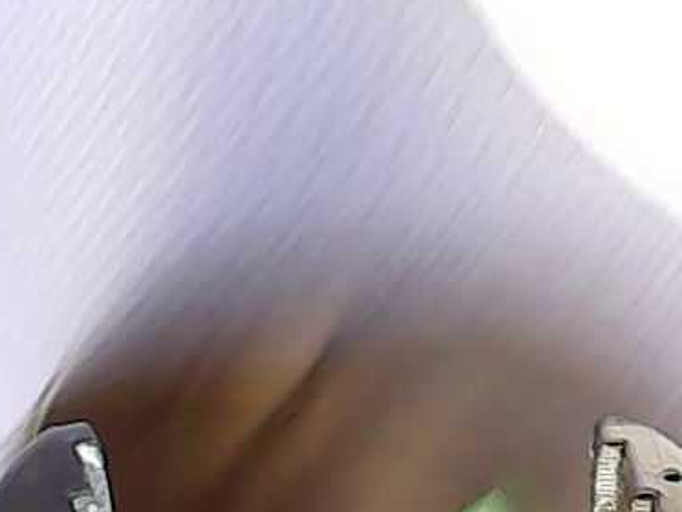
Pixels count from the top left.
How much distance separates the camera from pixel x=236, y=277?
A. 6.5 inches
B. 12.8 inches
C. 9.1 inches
C
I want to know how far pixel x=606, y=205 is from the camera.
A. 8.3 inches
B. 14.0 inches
A
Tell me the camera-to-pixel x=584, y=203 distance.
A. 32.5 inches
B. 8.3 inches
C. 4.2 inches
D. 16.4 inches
B
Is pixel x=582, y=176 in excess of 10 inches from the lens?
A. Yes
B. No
B
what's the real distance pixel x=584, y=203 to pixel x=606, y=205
0.2 inches.
